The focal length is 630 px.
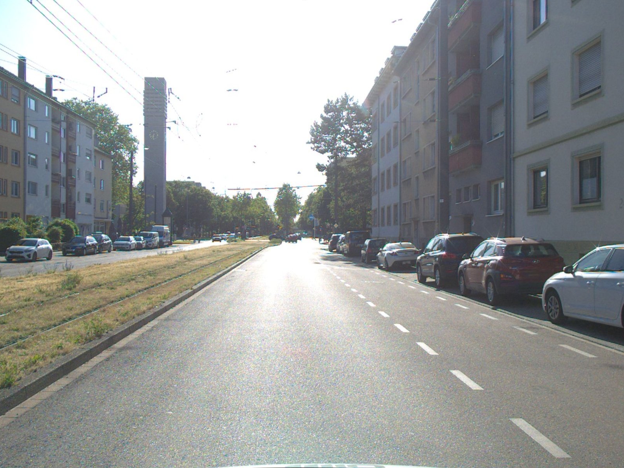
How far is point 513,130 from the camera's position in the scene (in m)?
25.3

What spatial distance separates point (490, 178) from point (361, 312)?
16.2m

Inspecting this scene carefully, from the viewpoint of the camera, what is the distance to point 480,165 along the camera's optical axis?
2926 centimetres

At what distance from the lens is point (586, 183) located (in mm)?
19973

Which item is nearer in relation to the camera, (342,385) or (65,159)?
(342,385)

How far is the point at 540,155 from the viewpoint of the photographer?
2284cm

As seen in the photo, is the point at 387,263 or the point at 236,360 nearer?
the point at 236,360

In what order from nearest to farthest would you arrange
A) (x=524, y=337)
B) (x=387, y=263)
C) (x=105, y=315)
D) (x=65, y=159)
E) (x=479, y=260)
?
(x=524, y=337) → (x=105, y=315) → (x=479, y=260) → (x=387, y=263) → (x=65, y=159)

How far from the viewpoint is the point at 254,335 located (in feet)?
34.2

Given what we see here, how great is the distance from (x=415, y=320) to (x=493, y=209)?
56.3 ft

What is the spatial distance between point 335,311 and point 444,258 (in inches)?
283

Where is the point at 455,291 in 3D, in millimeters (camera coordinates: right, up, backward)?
(4515, -1737, -19917)

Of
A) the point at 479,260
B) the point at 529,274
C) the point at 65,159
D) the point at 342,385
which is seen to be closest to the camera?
the point at 342,385

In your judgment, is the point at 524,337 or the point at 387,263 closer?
the point at 524,337

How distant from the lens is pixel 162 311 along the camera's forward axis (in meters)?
12.6

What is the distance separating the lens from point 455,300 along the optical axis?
682 inches

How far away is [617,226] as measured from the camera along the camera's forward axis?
17.6 meters

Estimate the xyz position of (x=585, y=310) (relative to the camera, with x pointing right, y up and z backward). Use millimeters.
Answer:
(4686, -1250, -10864)

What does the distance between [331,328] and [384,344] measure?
172cm

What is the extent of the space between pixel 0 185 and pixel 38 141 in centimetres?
978

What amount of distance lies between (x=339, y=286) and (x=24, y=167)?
1976 inches

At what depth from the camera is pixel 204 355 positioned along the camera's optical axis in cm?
864

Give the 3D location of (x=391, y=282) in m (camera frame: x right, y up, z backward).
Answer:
(3.06, -1.77, -24.28)
